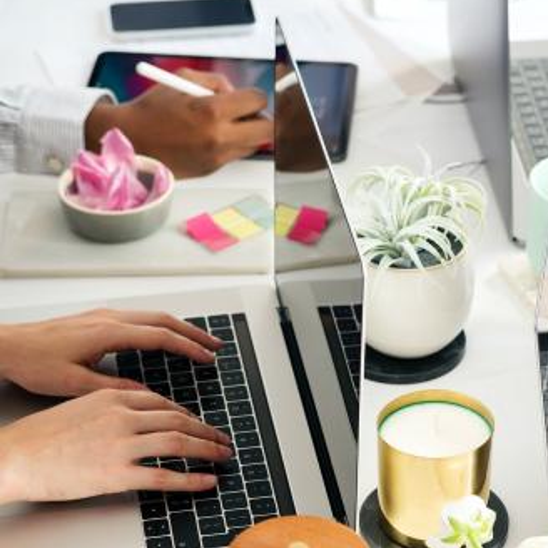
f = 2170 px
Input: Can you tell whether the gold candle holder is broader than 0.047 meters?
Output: Yes.
